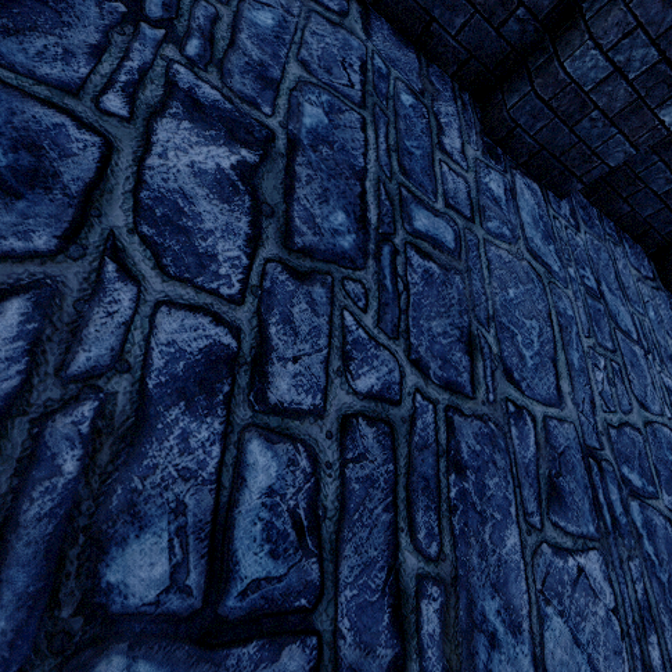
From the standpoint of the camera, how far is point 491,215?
2.82 meters

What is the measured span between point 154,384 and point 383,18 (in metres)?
2.99

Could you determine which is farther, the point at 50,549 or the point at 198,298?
the point at 198,298

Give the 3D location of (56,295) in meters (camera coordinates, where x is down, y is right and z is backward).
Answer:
(-0.10, -0.69, -1.06)

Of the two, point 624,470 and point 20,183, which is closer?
point 20,183

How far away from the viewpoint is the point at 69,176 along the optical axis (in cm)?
121

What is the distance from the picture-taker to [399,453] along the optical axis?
1.54m

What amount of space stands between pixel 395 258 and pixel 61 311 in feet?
4.47

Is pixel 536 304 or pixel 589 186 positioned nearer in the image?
pixel 536 304

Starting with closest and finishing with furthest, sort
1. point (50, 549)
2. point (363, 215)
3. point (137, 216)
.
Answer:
point (50, 549), point (137, 216), point (363, 215)

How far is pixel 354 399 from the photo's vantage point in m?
1.51

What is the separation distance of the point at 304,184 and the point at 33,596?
5.18ft

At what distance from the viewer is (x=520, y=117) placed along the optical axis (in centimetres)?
317

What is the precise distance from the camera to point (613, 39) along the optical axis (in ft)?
9.09

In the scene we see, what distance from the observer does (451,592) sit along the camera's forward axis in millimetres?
1426

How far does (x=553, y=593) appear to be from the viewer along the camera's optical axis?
1.73 meters

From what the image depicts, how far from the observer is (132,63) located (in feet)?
5.02

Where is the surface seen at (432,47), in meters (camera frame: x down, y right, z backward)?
(-1.94, 0.64, -3.18)

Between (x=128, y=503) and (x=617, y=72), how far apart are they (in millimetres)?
3546

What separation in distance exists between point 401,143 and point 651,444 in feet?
8.00

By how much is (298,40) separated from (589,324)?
2466mm

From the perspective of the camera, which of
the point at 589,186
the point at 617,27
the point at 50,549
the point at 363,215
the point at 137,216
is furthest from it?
the point at 589,186

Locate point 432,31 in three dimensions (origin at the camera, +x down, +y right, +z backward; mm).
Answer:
(-1993, 626, -3089)
